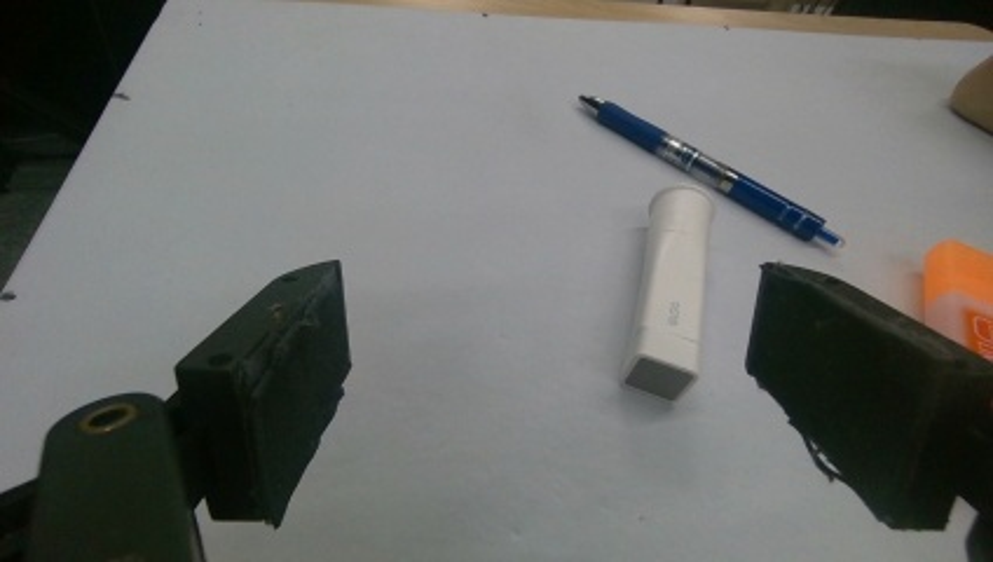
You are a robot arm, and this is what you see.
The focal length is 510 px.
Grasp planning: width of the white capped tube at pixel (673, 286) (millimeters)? 21 mm.
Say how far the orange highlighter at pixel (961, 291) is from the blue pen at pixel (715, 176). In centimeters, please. 10.6 cm.
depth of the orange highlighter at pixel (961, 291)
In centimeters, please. 19.7 cm.
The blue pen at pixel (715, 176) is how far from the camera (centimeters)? 24.8 cm.
